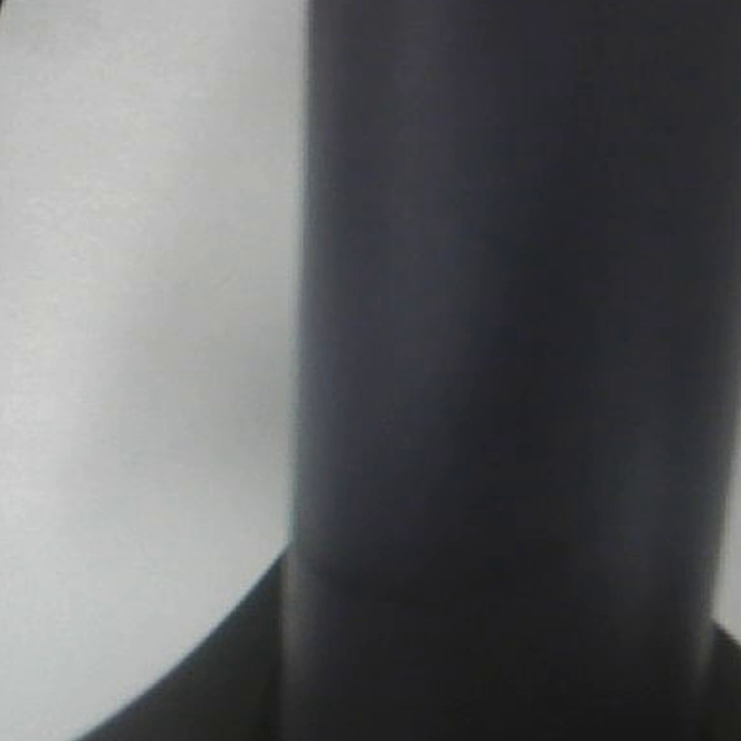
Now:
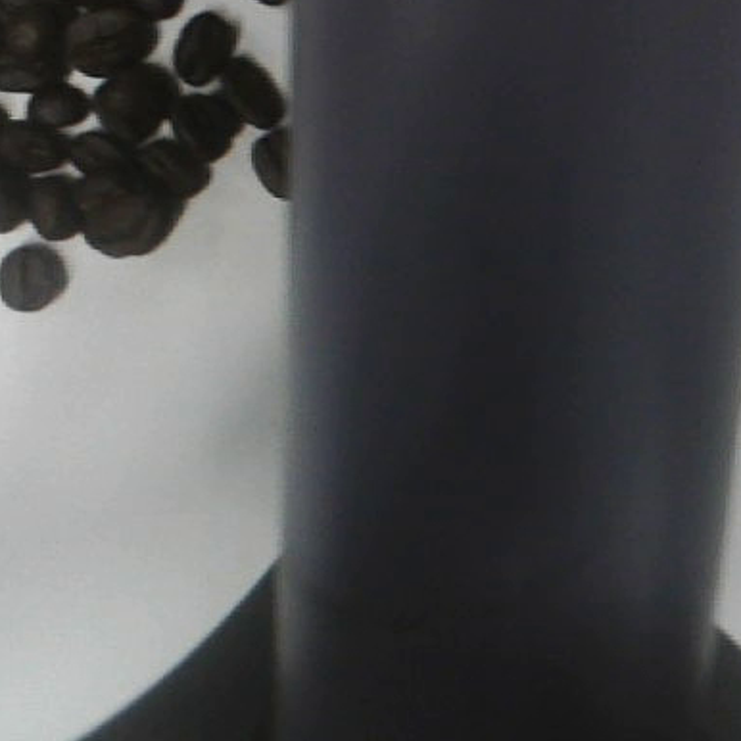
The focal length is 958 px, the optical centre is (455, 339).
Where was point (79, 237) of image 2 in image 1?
out of view
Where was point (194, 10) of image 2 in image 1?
out of view
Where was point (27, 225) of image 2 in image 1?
out of view
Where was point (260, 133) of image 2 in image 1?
out of view
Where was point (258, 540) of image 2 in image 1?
[137, 327]
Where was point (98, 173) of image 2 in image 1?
out of view
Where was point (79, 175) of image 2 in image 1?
out of view
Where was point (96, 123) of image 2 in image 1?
out of view
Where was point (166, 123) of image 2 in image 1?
out of view
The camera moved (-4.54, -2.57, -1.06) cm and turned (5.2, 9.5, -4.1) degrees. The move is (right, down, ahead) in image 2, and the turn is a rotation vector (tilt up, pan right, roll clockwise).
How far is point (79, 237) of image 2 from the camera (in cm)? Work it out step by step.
Match in image 1: out of view, so can't triangulate
Estimated depth ≈ 14.3 cm
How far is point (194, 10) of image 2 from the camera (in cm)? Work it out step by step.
Match in image 1: out of view, so can't triangulate
Estimated depth ≈ 14.1 cm
